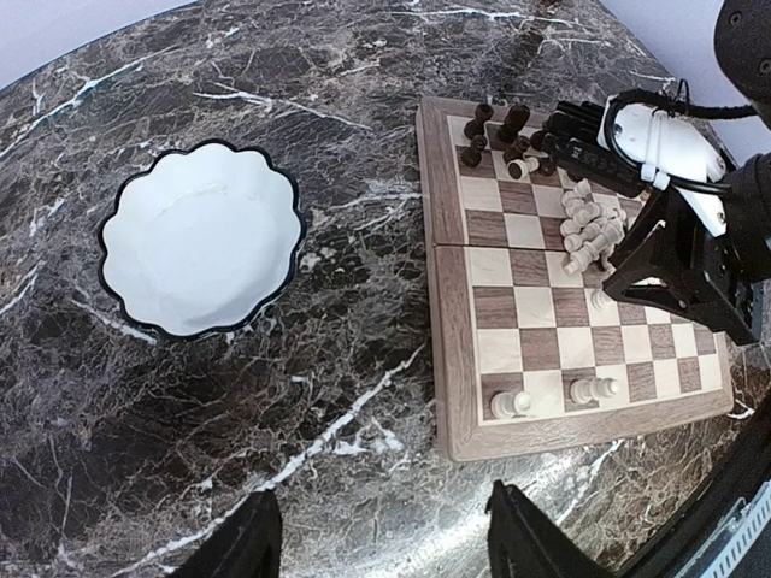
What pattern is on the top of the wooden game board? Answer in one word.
Checkered
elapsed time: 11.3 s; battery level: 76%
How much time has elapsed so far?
11.3 seconds
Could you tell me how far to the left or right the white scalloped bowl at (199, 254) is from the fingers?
12.7cm left
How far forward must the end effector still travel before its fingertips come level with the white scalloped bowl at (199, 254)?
19.6cm
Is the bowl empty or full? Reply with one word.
Empty
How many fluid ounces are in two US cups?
16 fluid ounces
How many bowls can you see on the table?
There is one bowl on the table.
